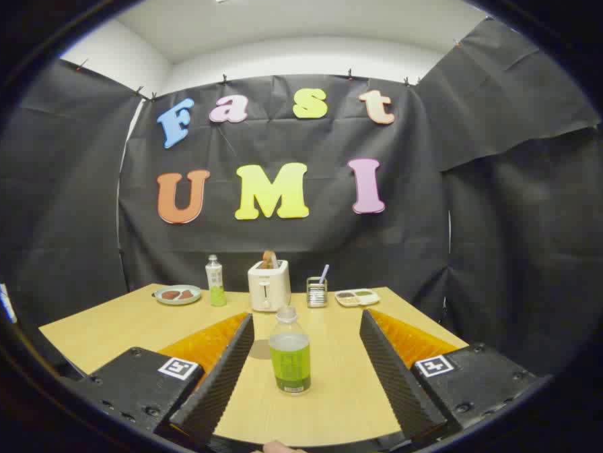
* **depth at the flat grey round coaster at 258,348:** 16.9 inches
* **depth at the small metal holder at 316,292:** 29.0 inches
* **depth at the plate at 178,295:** 28.7 inches
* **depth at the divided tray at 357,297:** 29.4 inches
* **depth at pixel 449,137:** 32.6 inches
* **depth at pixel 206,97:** 40.3 inches
